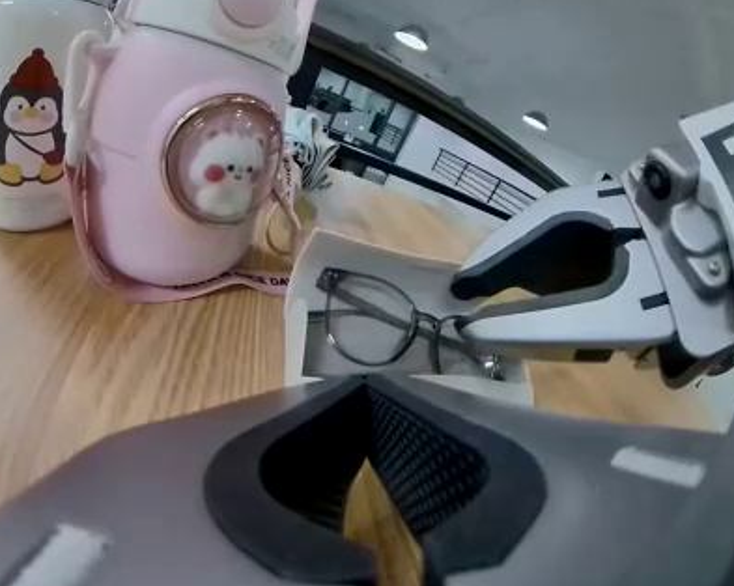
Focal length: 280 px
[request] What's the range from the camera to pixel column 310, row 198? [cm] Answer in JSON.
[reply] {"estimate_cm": 33.0}
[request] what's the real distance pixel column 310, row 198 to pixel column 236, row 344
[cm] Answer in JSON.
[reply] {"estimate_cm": 24.1}
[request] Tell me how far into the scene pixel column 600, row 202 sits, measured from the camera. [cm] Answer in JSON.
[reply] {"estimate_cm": 12.0}
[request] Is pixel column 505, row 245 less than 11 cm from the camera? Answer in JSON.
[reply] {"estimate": false}
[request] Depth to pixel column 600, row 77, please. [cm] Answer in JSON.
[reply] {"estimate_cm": 275.2}
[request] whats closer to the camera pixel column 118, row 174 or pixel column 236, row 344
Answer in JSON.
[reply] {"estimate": "pixel column 118, row 174"}
